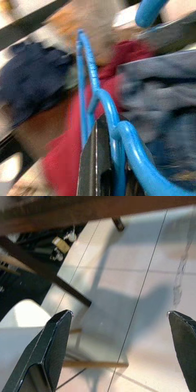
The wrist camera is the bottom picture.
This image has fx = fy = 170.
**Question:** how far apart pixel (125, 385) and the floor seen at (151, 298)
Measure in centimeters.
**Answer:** approx. 42.2 centimeters

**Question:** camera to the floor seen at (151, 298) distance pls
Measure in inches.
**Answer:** approx. 32.9 inches

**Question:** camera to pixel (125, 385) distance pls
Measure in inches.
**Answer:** approx. 28.7 inches

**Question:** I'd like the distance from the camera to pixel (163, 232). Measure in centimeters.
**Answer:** approx. 91.0 centimeters

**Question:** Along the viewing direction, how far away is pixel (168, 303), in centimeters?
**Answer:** approx. 77.3 centimeters

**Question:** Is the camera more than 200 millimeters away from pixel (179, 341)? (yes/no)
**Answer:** no

